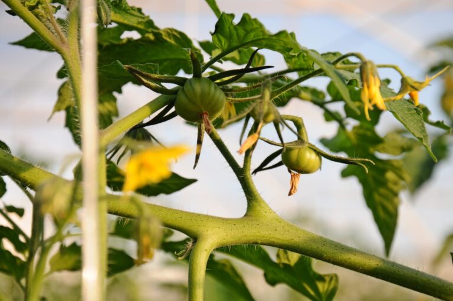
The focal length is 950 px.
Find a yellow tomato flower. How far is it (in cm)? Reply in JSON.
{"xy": [150, 166], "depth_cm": 27.9}
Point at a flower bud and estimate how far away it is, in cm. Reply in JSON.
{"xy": [370, 87], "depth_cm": 33.1}
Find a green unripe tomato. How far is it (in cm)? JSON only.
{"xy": [199, 100], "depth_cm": 33.4}
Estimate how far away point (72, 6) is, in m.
0.365
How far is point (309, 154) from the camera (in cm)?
36.5
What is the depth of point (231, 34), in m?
0.378
